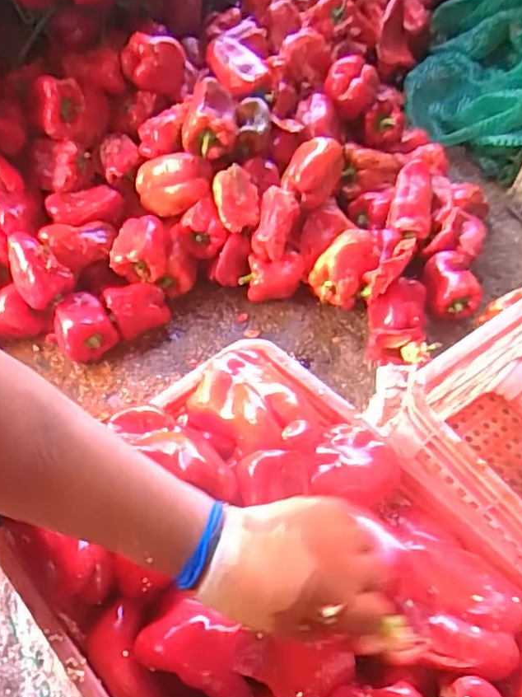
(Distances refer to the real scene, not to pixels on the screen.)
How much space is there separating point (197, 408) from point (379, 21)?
4.190ft

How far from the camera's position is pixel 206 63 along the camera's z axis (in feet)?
3.785

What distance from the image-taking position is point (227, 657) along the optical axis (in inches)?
15.95

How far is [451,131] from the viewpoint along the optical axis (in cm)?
132.8

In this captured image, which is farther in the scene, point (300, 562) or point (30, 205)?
point (30, 205)

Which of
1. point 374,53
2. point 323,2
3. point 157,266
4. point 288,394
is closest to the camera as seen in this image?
point 288,394

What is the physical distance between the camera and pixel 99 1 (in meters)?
1.055

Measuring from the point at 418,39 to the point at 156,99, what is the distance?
0.774 m

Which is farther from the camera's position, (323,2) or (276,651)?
(323,2)

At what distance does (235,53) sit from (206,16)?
0.231 m

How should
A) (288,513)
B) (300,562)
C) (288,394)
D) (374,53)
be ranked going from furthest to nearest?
1. (374,53)
2. (288,394)
3. (288,513)
4. (300,562)

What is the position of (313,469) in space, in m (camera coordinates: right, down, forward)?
(0.046, 0.111, 0.521)

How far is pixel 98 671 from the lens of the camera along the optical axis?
0.421m

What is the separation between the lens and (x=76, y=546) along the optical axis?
17.97 inches

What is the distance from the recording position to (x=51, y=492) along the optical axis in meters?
0.315

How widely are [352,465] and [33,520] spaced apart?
310mm

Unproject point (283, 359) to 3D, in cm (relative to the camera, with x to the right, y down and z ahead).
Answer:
(2.1, 1.5, 61.9)

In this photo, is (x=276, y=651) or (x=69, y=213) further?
(x=69, y=213)

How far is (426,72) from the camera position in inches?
56.89

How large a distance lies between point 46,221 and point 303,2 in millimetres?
803

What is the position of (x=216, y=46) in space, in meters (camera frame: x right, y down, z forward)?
(-0.088, -0.526, 1.130)

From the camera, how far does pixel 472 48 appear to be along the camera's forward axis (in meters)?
1.473
